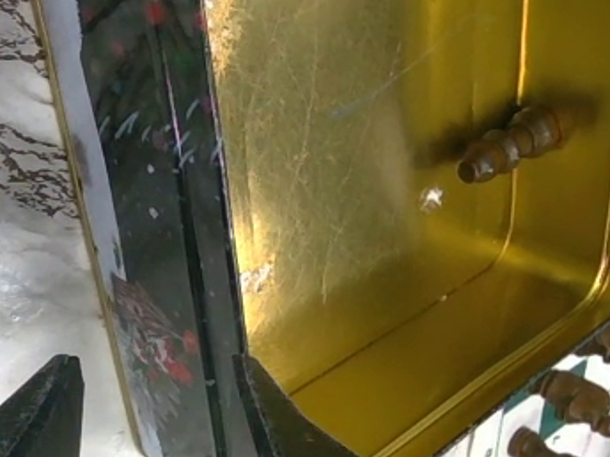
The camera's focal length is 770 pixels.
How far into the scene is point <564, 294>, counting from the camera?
279 millimeters

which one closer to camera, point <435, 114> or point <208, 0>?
point <208, 0>

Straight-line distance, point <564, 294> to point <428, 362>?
61 millimeters

